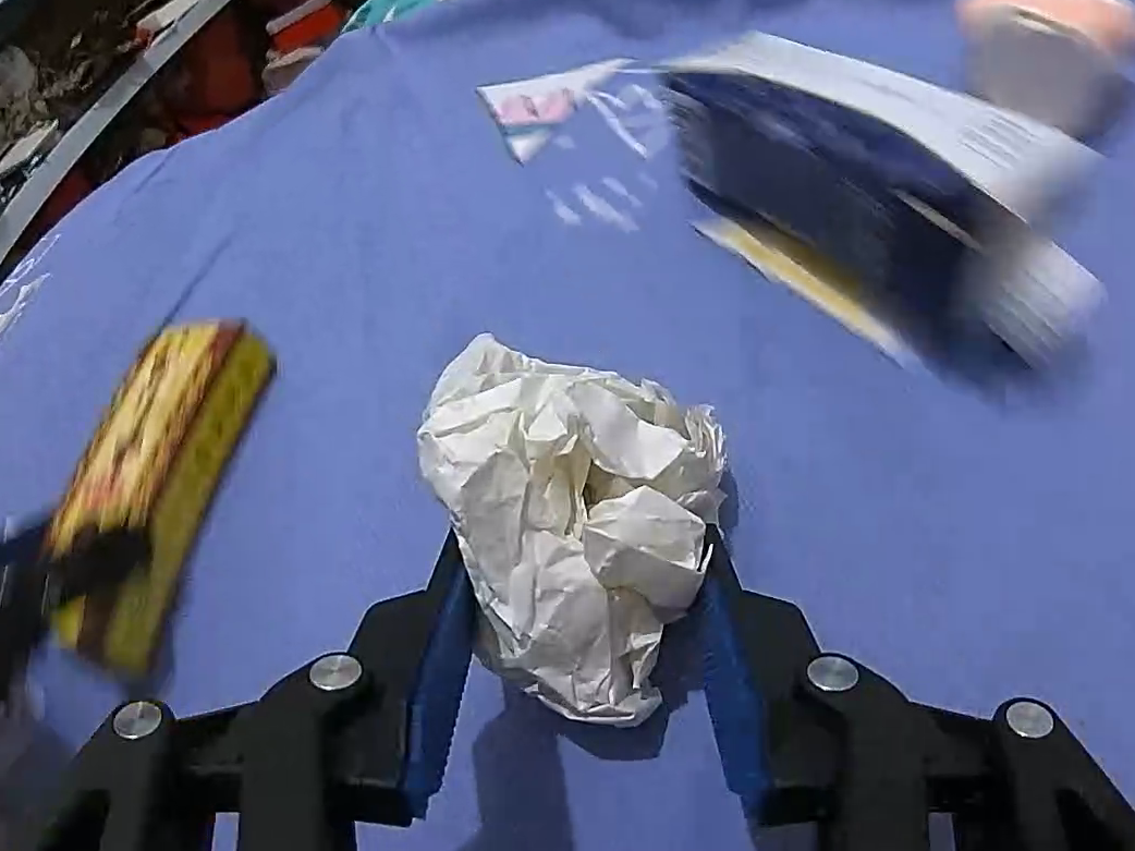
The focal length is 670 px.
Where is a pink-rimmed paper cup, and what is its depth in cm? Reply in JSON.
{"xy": [1044, 34], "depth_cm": 17.5}
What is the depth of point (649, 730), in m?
0.117
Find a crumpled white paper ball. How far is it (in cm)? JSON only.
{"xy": [583, 519], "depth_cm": 10.6}
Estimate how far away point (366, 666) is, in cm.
7.9
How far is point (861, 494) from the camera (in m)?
0.135
